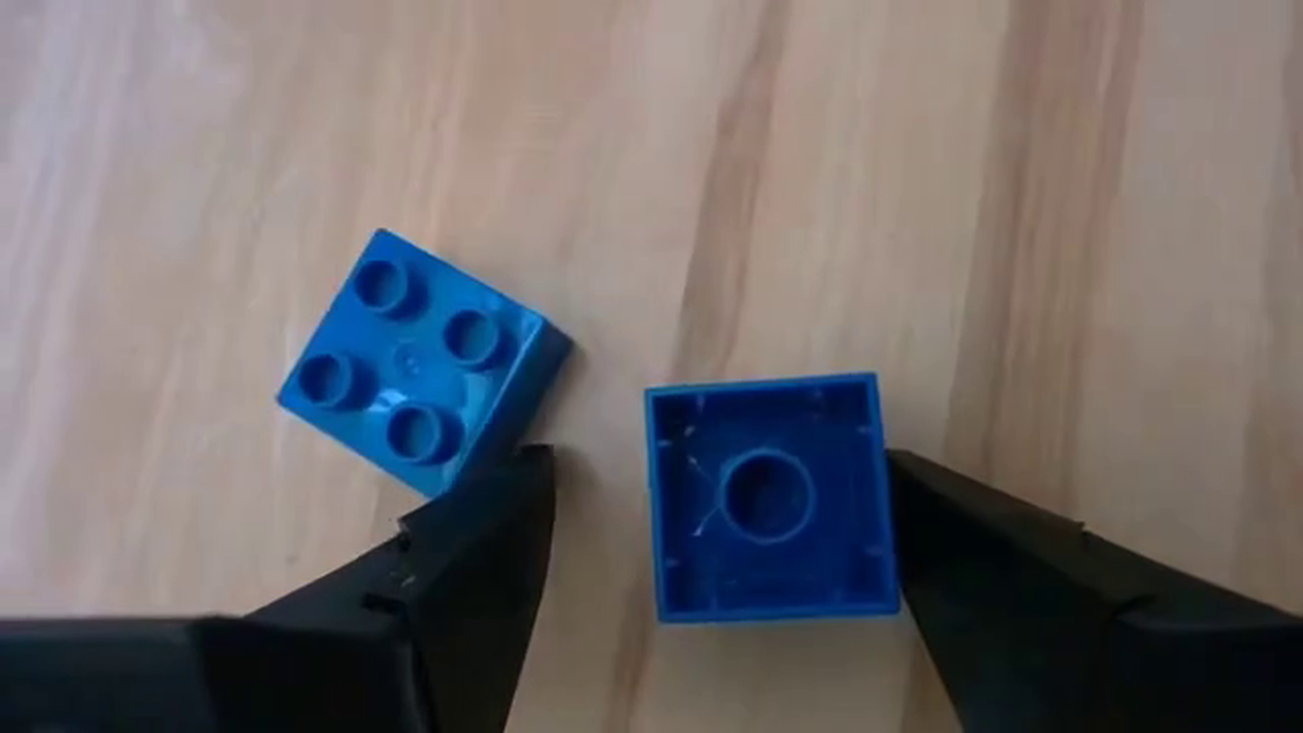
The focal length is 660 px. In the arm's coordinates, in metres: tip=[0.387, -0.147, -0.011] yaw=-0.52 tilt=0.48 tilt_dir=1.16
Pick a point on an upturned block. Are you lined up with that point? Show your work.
Upturned block: at (770, 499)
Where the gripper would land: (717, 487)
Error right in the picture ≈ 0.006 m
Error up in the picture ≈ 0.000 m
Picture right, in the arm's axes = (cos(yaw), sin(yaw)) = (cos(-0.52), sin(-0.52)) = (0.868, -0.497)
Picture up, in the arm's axes = (-sin(yaw), cos(yaw)) = (0.497, 0.868)
Move = error right · picture right + error up · picture up = 0.006 · (0.868, -0.497) + 0.000 · (0.497, 0.868) = (0.005, -0.003) m
New position = tip + move = (0.387, -0.147) + (0.005, -0.003) = (0.392, -0.150) m
Length of the move = √(0.005² + (-0.003)²) = 0.006 m
Lined up (within 0.02 m)? 0.006 < 0.02, so yes
